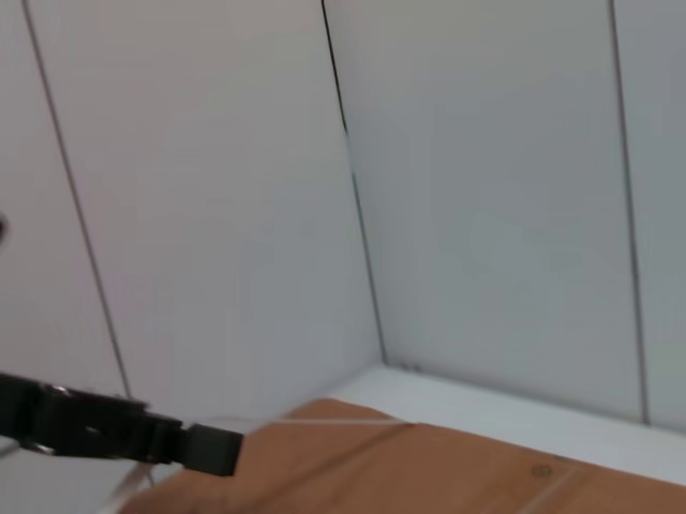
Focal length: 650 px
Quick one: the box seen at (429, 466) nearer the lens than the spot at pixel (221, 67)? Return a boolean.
true
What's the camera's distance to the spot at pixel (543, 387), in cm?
85.6
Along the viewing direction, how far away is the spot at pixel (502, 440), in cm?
75.9
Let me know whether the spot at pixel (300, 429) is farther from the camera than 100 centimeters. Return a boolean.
false
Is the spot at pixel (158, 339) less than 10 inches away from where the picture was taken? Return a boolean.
false
